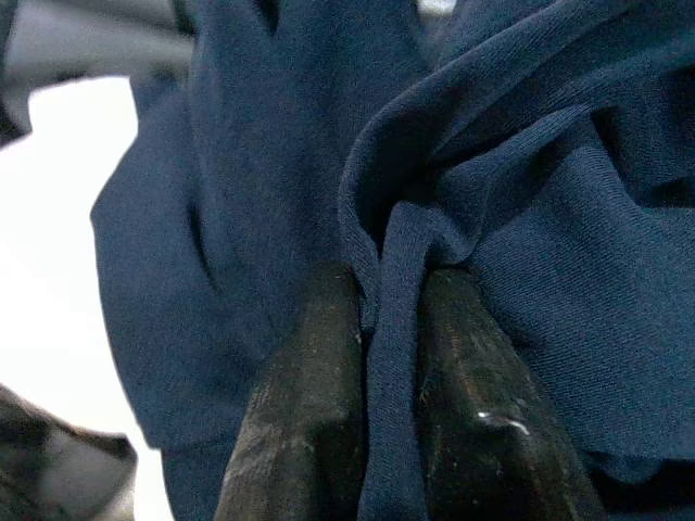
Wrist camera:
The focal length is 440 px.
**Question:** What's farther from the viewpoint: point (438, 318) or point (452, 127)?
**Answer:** Point (452, 127).

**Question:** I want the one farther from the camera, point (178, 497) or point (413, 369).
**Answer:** Point (178, 497).

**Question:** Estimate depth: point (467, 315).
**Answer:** 2.6 inches.

